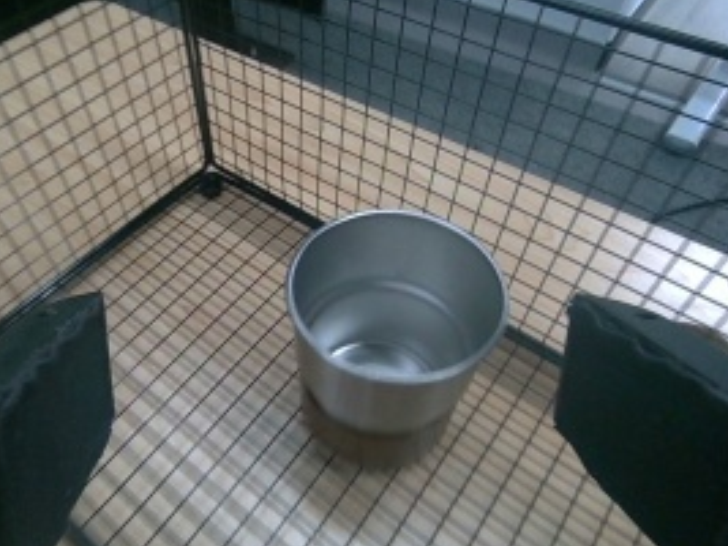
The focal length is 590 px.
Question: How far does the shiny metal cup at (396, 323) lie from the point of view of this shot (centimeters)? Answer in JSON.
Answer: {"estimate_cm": 28.4}

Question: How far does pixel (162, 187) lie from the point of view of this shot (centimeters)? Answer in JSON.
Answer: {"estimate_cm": 36.6}

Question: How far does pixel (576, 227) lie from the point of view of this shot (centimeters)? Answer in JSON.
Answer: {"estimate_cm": 37.0}

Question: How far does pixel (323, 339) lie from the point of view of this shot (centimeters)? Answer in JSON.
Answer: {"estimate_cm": 28.1}

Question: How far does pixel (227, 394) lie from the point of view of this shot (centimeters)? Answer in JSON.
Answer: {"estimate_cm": 27.7}

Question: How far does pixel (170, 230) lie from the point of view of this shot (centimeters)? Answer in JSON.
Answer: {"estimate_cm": 34.5}

